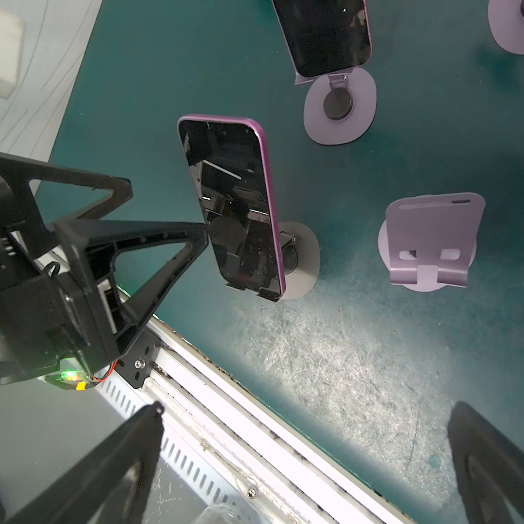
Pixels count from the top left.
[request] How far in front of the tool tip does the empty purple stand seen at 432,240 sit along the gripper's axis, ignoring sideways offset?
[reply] 13.0 centimetres more.
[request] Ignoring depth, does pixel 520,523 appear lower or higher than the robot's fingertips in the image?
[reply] In the image, pixel 520,523 appears lower than the robot's fingertips.
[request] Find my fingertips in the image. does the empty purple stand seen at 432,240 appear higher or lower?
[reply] In the image, the empty purple stand seen at 432,240 appears higher than the fingertips.
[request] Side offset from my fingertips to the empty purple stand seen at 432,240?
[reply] 9.2 centimetres to the right to line up with the empty purple stand seen at 432,240.
